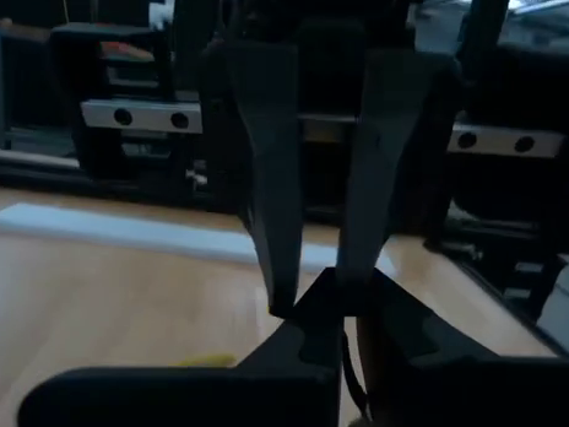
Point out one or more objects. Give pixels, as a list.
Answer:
- thin black strand (345, 361)

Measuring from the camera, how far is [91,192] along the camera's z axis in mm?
487

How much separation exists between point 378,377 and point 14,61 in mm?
2899

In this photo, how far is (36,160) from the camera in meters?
0.56

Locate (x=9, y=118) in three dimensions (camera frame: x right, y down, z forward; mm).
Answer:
(-1628, -564, 2438)

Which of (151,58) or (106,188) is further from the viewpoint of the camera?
(106,188)

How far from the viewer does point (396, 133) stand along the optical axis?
103 mm

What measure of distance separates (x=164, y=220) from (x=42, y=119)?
127.33 inches

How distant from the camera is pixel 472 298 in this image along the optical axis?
0.40m

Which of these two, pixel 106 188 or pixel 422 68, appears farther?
pixel 106 188

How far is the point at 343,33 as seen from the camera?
133mm

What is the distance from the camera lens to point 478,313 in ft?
1.21

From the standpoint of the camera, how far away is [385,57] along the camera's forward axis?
0.393 feet

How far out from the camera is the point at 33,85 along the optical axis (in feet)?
9.95

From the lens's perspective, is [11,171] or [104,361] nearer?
[104,361]

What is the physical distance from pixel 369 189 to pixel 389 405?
0.05m

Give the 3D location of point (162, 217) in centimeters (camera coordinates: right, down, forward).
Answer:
(-13.9, 0.5, 46.5)

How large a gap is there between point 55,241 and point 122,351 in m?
0.18
